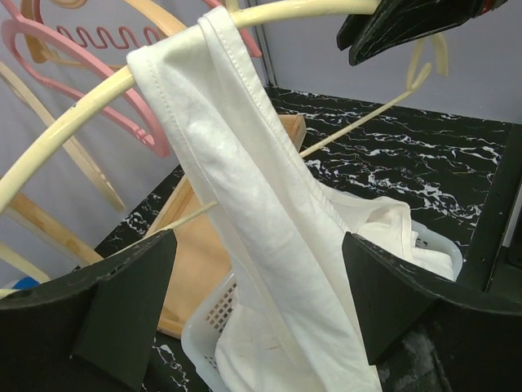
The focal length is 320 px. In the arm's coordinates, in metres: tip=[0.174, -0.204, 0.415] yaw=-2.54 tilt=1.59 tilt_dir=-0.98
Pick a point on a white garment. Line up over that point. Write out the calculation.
White garment: at (289, 229)
Going straight down, the gripper lands at: (281, 288)
Gap right in the picture ~ 0.011 m
Gap up in the picture ~ 0.020 m
Picture right, in the arm's axes = (cos(yaw), sin(yaw)) = (cos(-2.54), sin(-2.54)) = (-0.824, -0.566)
Picture up, in the arm's axes = (-sin(yaw), cos(yaw)) = (0.566, -0.824)
Move = gap right * picture right + gap up * picture up = 0.011 * (-0.824, -0.566) + 0.020 * (0.566, -0.824) = (0.002, -0.023) m
Target = tip + move = (0.174, -0.204) + (0.002, -0.023) = (0.176, -0.227) m
Length of the move = sqrt(0.002**2 + (-0.023)**2) = 0.023 m
Lined up to begin with (within 0.02 m)? 0.023 >= 0.02, so no
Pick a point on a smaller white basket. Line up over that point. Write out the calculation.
Smaller white basket: at (205, 324)
Going straight down, the gripper lands at: (281, 288)
Gap right in the picture ~ -0.168 m
Gap up in the picture ~ 0.089 m, ignoring height (the point only appears below the landing spot because of the viewpoint)
Picture right, in the arm's axes = (cos(yaw), sin(yaw)) = (cos(-2.54), sin(-2.54)) = (-0.824, -0.566)
Picture up, in the arm's axes = (-sin(yaw), cos(yaw)) = (0.566, -0.824)
Move = gap right * picture right + gap up * picture up = -0.168 * (-0.824, -0.566) + 0.089 * (0.566, -0.824) = (0.189, 0.022) m
Target = tip + move = (0.174, -0.204) + (0.189, 0.022) = (0.363, -0.182) m
Length of the move = sqrt(0.189**2 + 0.022**2) = 0.190 m
Lined up to begin with (within 0.02 m)? 0.190 >= 0.02, so no
